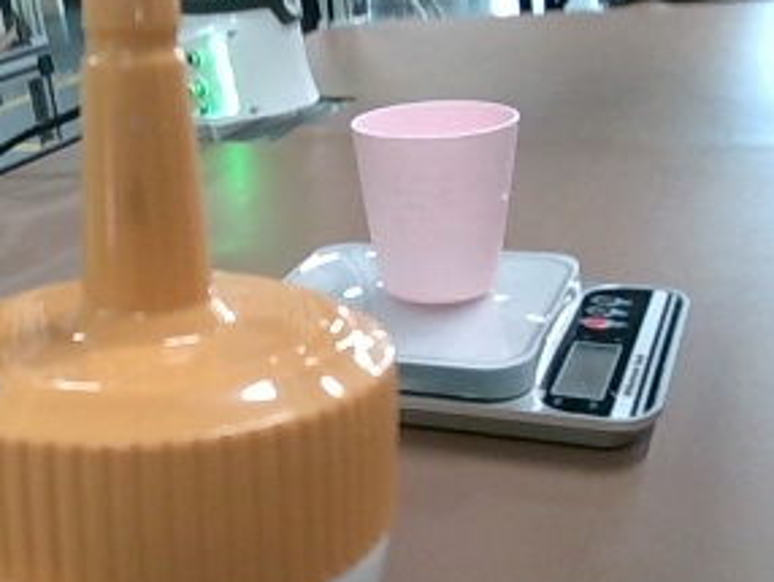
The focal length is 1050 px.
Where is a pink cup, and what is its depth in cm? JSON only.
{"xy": [431, 158], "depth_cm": 45.4}
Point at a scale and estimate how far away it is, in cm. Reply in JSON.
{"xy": [564, 361], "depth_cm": 46.7}
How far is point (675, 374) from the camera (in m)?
0.487
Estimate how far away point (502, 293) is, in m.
0.502
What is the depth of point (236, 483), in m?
0.090
